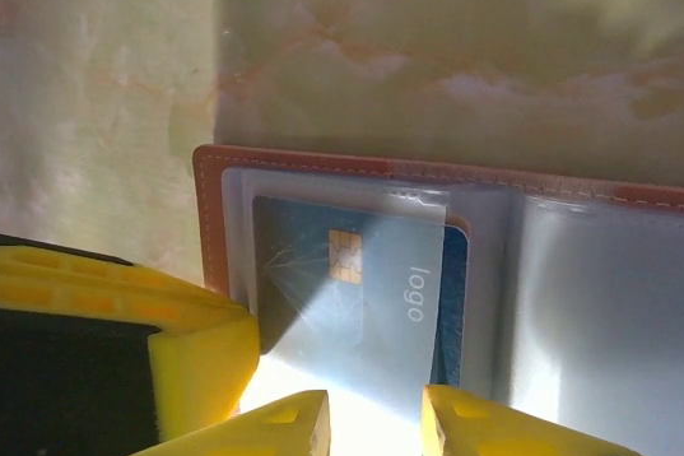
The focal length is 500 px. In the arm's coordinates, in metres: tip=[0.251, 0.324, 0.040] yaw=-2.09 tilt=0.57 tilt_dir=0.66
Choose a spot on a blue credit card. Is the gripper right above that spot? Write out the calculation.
Blue credit card: at (363, 280)
Spot straight below the gripper: (408, 377)
Gap right in the image ≈ -0.010 m
Gap up in the image ≈ 0.020 m
Image right, in the arm's axes = (cos(yaw), sin(yaw)) = (cos(-2.09), sin(-2.09)) = (-0.496, -0.868)
Image up, in the arm's axes = (-sin(yaw), cos(yaw)) = (0.868, -0.496)
Move = gap right × image right + gap up × image up = -0.010 × (-0.496, -0.868) + 0.020 × (0.868, -0.496) = (0.022, -0.001) m
New position = tip + move = (0.251, 0.324) + (0.022, -0.001) = (0.273, 0.323) m
Distance to move = √(0.022² + (-0.001)²) = 0.022 m
Lined up (within 0.02 m)? 0.022 ≥ 0.02, so no
